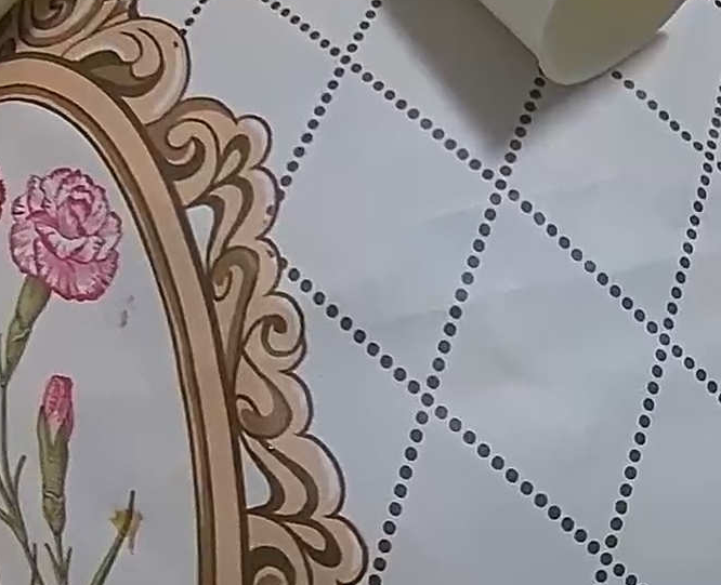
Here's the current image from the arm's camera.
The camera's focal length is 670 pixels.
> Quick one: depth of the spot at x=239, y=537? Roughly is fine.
Somewhere near 17cm.
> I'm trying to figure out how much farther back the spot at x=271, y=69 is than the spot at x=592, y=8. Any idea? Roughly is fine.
My estimate is 4cm.
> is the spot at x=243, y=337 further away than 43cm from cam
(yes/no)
no
